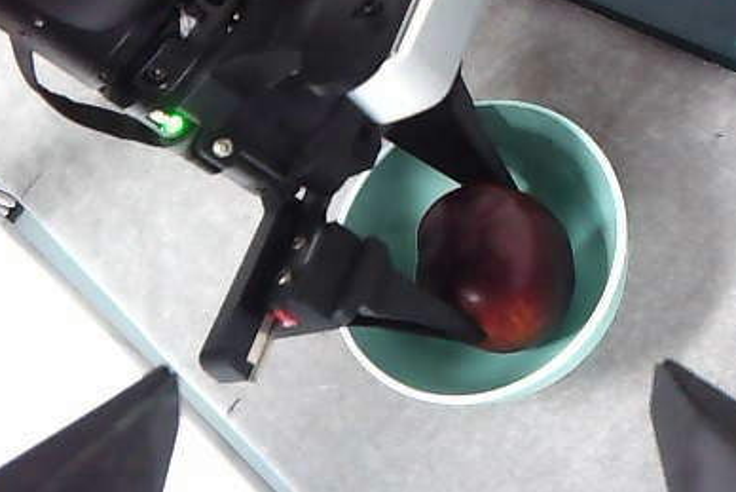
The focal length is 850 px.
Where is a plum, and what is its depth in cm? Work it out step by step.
Pixel: (496, 255)
Endpoints: (438, 200), (560, 325)
Apparent span = sqrt((560 - 438)^2 + (325 - 200)^2) = 175 px
Real span: about 6.2 cm
Distance = focal length * real span / apparent span = 850 * 6.2 / 175 = 30.1 cm
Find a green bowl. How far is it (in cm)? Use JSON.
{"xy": [558, 164], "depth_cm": 33.7}
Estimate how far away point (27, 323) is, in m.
0.483
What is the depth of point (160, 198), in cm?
47.5
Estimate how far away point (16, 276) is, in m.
0.503
